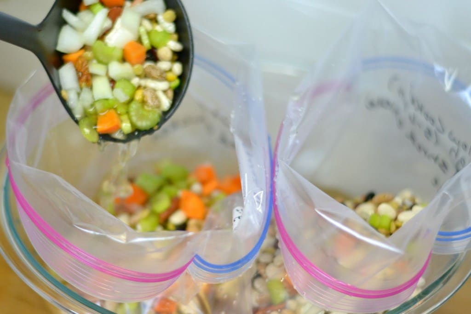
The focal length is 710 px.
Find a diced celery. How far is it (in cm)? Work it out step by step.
Pixel: (106, 53)
Edge pixels: (92, 48), (122, 58)
Size in pixels = sqrt((122 - 92)**2 + (58 - 48)**2) = 32 px
Real size ~ 1.9 cm
Distance = focal length * real size / size in pixels = 710 * 1.9 / 32 = 42.2 cm
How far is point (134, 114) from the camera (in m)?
0.431
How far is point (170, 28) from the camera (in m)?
0.436
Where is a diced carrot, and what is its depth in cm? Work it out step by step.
Pixel: (192, 205)
Edge pixels: (181, 191), (202, 219)
Size in pixels = sqrt((202 - 181)**2 + (219 - 191)**2) = 35 px
Real size ~ 2.6 cm
Distance = focal length * real size / size in pixels = 710 * 2.6 / 35 = 52.7 cm
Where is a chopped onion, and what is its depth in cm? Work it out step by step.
Pixel: (95, 26)
Edge pixels: (86, 43), (105, 8)
Size in pixels = sqrt((105 - 86)**2 + (43 - 8)**2) = 40 px
Real size ~ 2.4 cm
Distance = focal length * real size / size in pixels = 710 * 2.4 / 40 = 42.6 cm
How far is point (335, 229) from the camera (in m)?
0.382
